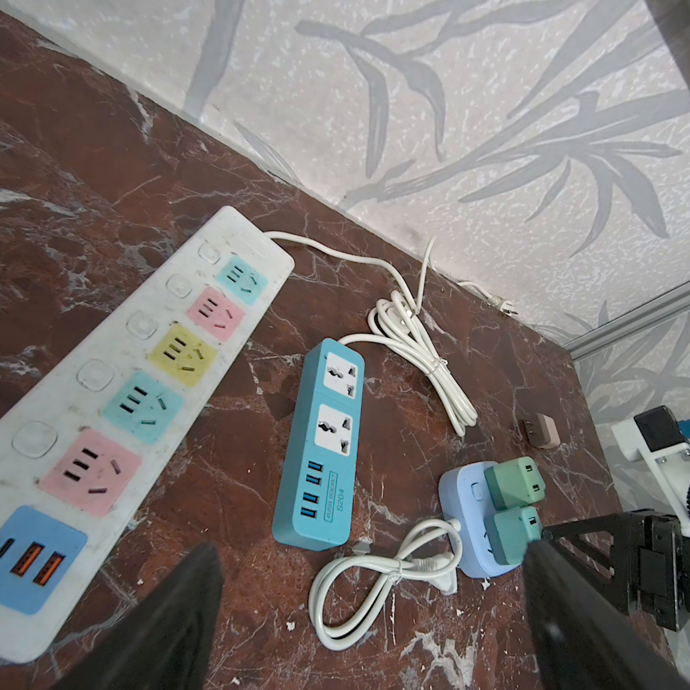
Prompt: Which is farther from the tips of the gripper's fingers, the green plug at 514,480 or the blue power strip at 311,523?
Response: the green plug

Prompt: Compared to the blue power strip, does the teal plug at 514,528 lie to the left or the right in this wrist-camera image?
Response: right

